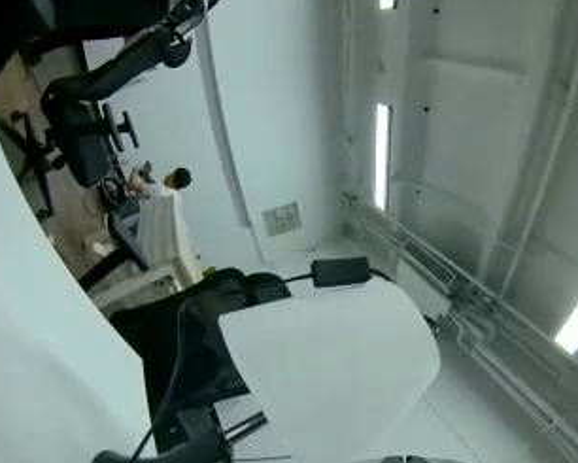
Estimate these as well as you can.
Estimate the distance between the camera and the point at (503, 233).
2.40 m.
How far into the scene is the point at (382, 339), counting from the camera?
0.23 m.
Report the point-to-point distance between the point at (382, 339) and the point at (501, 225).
2.92 m.
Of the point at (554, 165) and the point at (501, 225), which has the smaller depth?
The point at (554, 165).
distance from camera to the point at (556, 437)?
1.35 m.
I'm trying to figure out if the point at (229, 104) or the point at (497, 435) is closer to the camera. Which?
The point at (497, 435).
